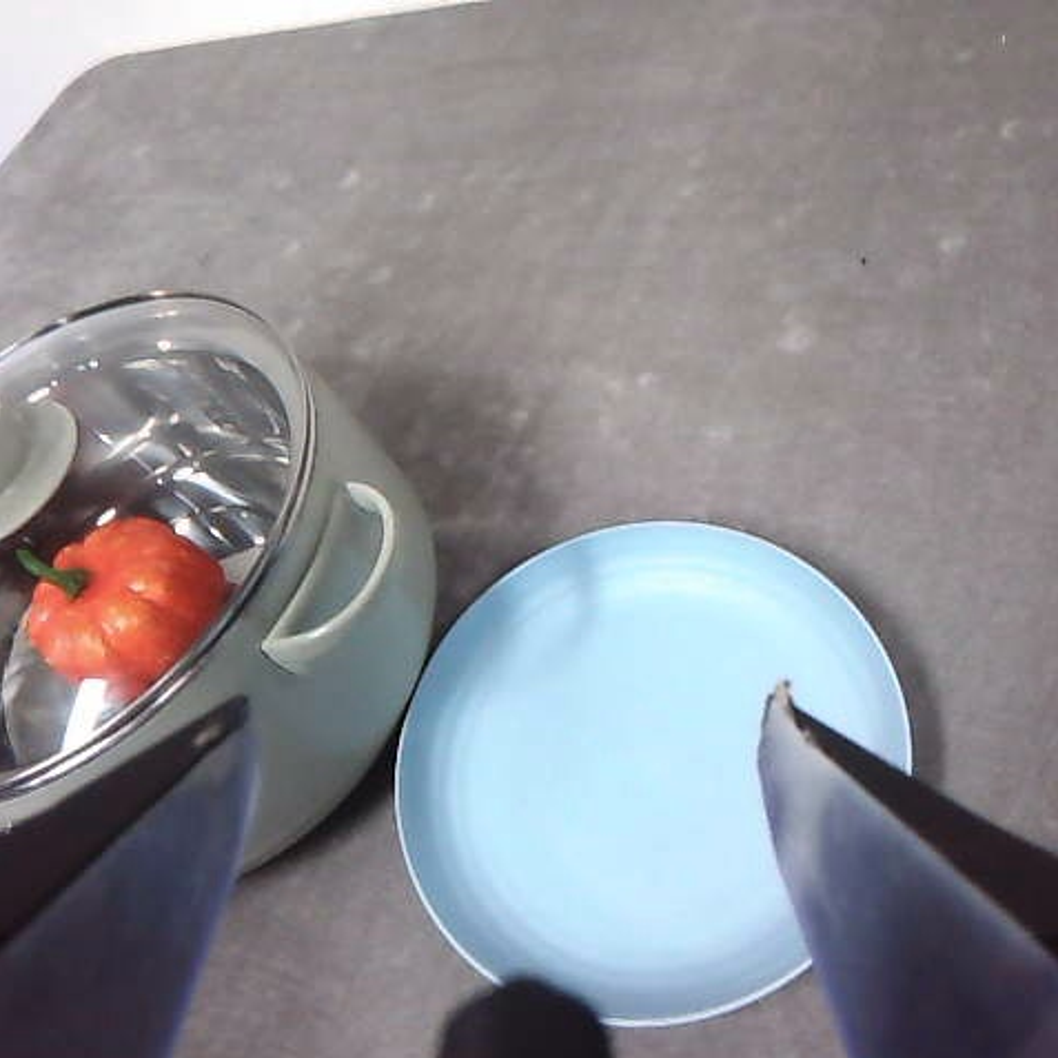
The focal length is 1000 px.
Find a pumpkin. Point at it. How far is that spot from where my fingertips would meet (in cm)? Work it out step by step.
Where the fingertips would meet: at (509, 722), depth: about 13.4 cm
Pumpkin: at (123, 602), depth: about 40.6 cm
Forward = object depth - fingertip depth = 40.6 - 13.4 = 27.2 cm
Right of the fingertips: about -15.7 cm
Down from the fingertips: about 0.4 cm
Total distance = sqrt(forward^2 + right^2 + down^2) = sqrt(27.2^2 + (-15.7)^2 + 0.4^2) = 31.4 cm
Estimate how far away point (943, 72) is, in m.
0.55
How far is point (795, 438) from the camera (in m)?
0.46
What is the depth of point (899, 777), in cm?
10.7
